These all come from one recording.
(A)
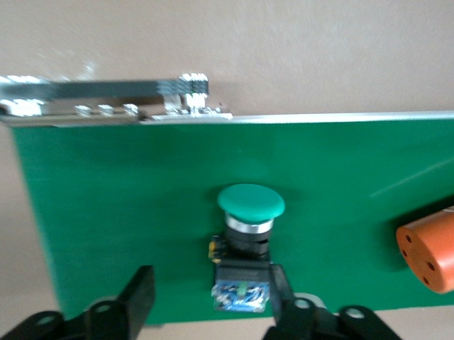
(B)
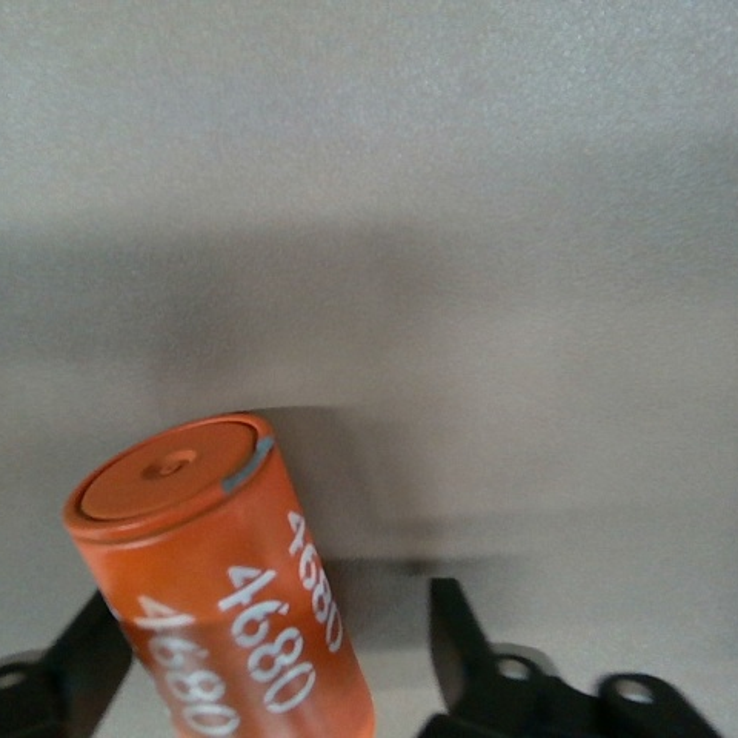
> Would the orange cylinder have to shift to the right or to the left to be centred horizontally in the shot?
Right
